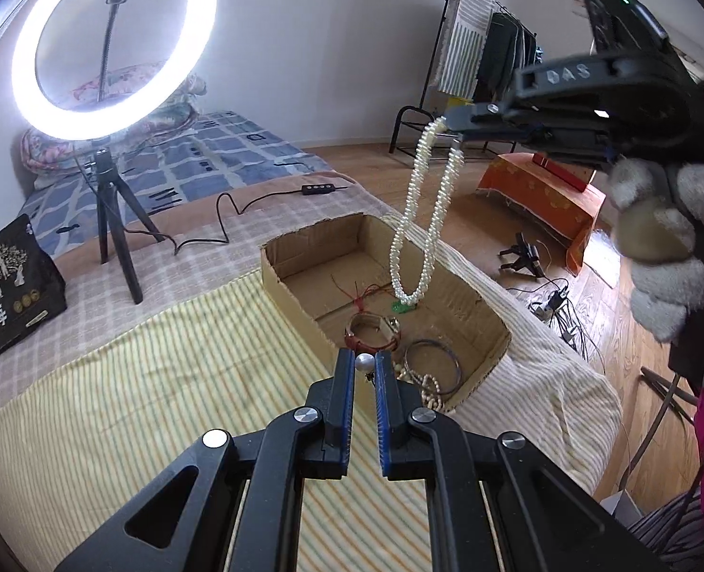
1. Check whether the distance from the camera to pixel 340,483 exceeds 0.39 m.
No
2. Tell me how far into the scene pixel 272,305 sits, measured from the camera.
Roughly 33.8 cm
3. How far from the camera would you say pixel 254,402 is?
Roughly 24.8 cm
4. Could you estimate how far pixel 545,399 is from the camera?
Roughly 28.4 cm
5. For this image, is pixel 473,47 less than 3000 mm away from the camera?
Yes
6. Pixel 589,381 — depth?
Roughly 30.1 cm
